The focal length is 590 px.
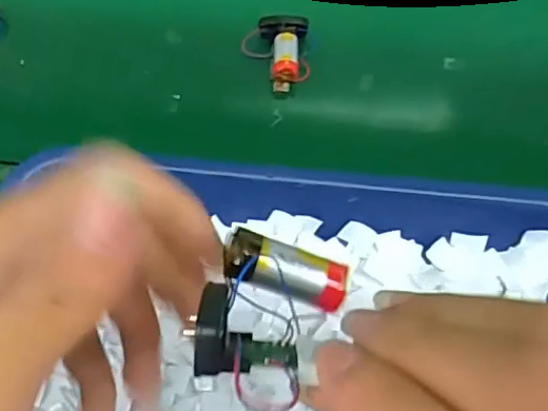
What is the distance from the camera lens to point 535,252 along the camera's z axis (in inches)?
13.37

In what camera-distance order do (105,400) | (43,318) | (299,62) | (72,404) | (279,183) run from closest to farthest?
1. (43,318)
2. (105,400)
3. (72,404)
4. (279,183)
5. (299,62)

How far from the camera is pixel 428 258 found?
342 millimetres

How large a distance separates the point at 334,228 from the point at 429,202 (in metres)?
0.054

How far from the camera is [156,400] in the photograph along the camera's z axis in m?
0.287

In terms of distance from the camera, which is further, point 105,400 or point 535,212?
point 535,212

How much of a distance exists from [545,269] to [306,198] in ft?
0.453

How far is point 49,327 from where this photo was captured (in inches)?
4.71

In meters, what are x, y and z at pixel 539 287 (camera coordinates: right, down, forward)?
(0.146, 0.045, 0.335)

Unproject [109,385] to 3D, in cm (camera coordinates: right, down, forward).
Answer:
(-5.6, 6.1, 19.4)

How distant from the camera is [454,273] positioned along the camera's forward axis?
13.34 inches

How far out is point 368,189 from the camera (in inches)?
13.01

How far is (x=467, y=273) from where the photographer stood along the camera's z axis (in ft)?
1.112

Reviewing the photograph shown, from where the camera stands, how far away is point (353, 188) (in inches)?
12.97

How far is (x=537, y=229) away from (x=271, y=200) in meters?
0.149

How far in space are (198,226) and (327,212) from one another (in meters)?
0.164

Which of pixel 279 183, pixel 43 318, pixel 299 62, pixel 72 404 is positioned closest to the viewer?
pixel 43 318

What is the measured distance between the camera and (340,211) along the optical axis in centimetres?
33.6

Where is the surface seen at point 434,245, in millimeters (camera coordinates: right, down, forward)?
(92, 23, 345)

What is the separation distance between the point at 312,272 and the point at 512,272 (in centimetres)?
20.8

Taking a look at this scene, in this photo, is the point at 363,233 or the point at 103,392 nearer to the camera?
the point at 103,392

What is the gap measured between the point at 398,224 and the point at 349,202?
32mm

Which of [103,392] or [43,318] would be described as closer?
[43,318]
